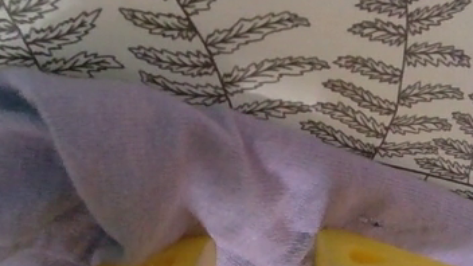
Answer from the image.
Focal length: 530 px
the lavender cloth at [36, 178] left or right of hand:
left
